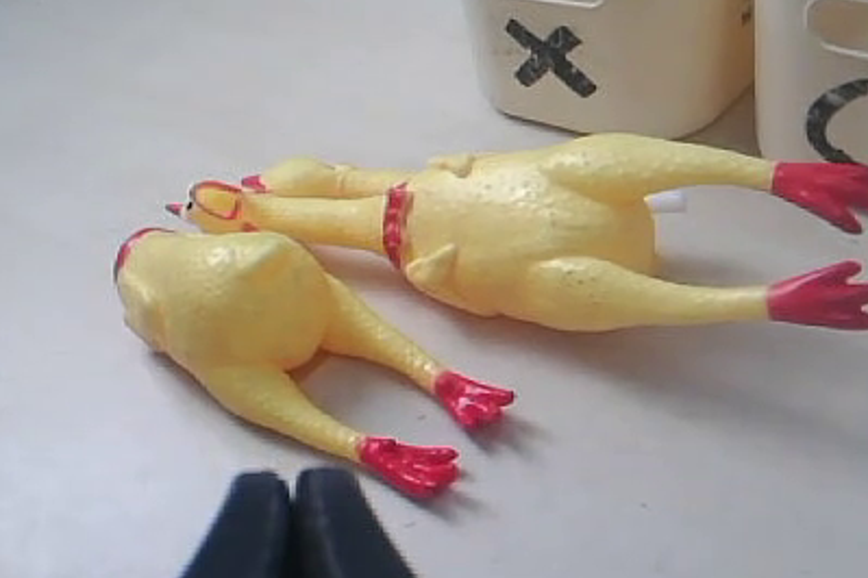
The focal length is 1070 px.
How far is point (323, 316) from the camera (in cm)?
52.4
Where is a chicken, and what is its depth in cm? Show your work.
Location: (240, 307)
Edges: (250, 419), (345, 284)
Size in the image = sqrt((345 - 250)^2 + (419 - 284)^2) = 165 px
Physical size: about 8.4 cm
Depth = focal length * physical size / size in the image = 1070 * 8.4 / 165 = 54.5 cm
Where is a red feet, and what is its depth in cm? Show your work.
Location: (821, 296)
Edges: (826, 324), (832, 266)
Size in the image = sqrt((832 - 826)^2 + (324 - 266)^2) = 58 px
Physical size: about 2.2 cm
Depth = focal length * physical size / size in the image = 1070 * 2.2 / 58 = 40.6 cm
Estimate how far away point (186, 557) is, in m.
0.469
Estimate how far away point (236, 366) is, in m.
0.511
